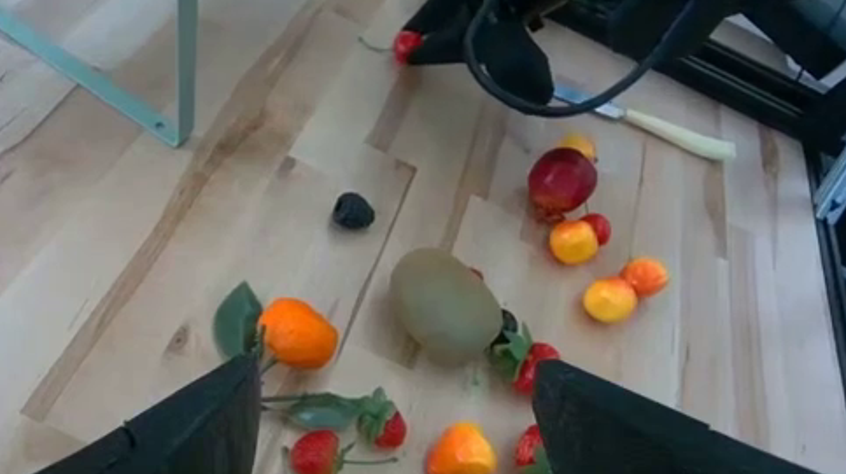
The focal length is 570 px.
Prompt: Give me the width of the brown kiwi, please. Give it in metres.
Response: 0.072m

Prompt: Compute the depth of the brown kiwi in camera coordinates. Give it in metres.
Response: 0.319m

